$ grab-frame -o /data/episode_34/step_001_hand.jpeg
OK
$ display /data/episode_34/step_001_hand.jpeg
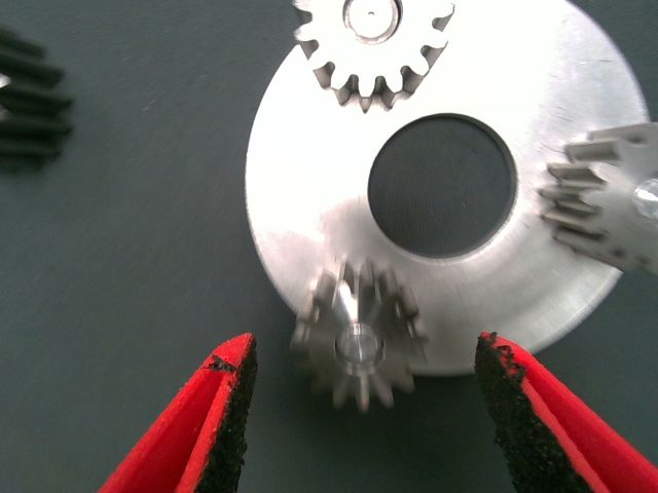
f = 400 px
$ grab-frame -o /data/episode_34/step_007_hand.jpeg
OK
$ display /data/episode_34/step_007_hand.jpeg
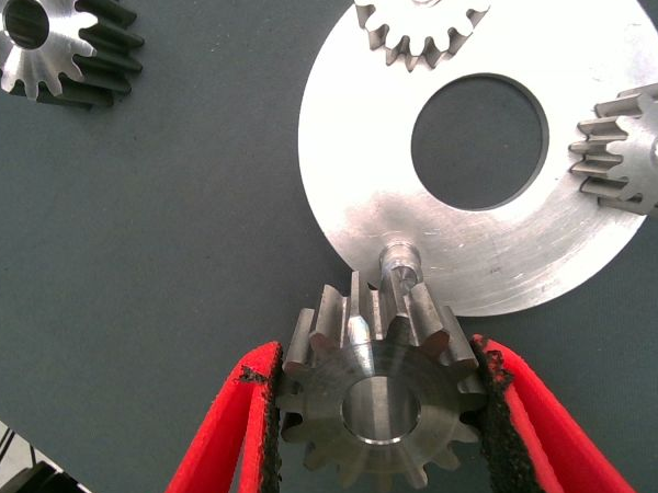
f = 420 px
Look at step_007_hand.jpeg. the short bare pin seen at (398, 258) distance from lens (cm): 15.4
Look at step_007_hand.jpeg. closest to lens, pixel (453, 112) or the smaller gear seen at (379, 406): smaller gear seen at (379, 406)
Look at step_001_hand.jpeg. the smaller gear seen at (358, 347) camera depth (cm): 11.5
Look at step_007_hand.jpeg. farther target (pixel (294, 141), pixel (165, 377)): pixel (165, 377)
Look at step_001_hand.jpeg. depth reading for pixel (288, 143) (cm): 13.7
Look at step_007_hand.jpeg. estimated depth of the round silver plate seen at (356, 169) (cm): 16.4
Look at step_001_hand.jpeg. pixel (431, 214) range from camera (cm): 14.3
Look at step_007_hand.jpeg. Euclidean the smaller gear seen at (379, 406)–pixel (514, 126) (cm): 12.2
